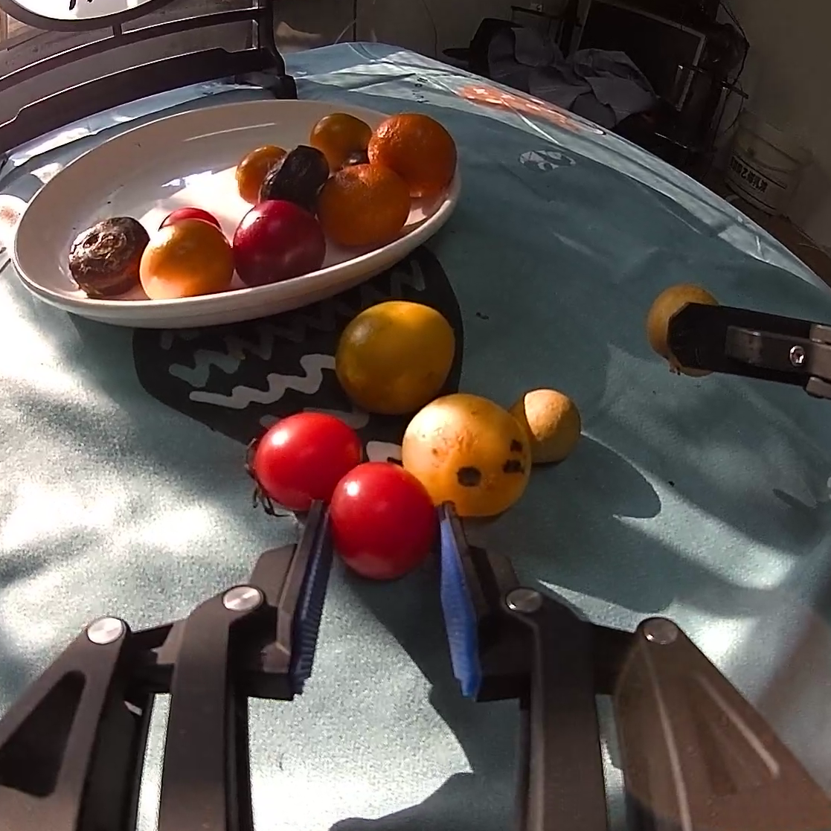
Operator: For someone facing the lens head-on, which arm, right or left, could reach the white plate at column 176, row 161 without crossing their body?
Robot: Right
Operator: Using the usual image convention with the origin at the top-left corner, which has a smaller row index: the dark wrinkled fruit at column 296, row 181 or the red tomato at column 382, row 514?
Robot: The dark wrinkled fruit
